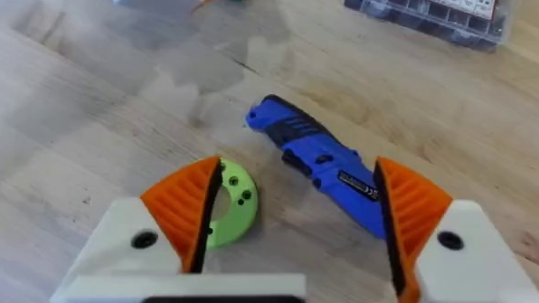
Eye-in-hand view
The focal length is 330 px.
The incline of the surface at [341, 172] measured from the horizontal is 6°.
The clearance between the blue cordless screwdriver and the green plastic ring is 1.4 inches.
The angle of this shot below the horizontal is 79°.
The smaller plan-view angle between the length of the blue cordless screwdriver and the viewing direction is 46°.
